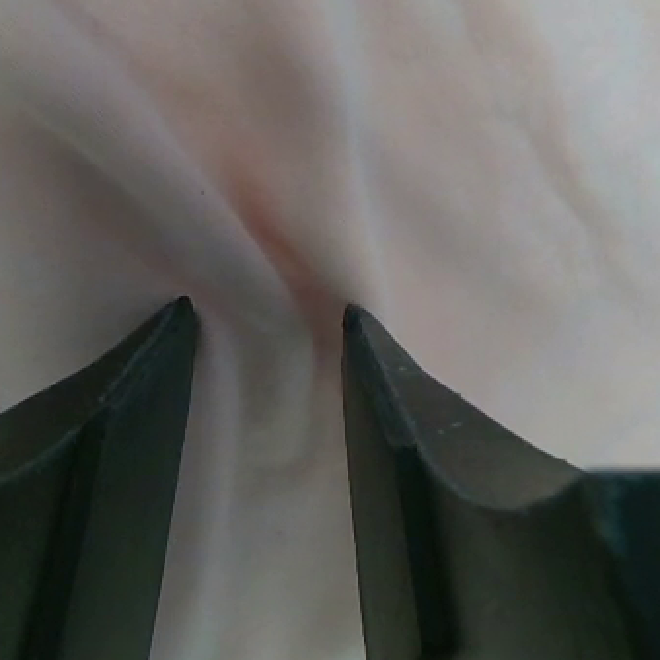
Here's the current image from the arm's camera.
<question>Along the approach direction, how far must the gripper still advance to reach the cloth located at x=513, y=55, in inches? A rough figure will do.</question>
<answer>2 in.</answer>
